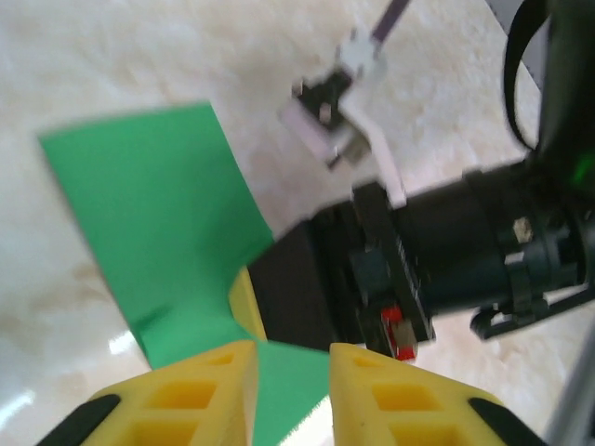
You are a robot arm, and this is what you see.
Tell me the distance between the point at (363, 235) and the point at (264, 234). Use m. 0.100 meters
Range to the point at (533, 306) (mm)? 138 millimeters
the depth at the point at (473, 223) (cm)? 12.7 centimeters
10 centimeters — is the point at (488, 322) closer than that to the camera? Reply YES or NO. NO
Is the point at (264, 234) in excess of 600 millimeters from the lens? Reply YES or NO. NO
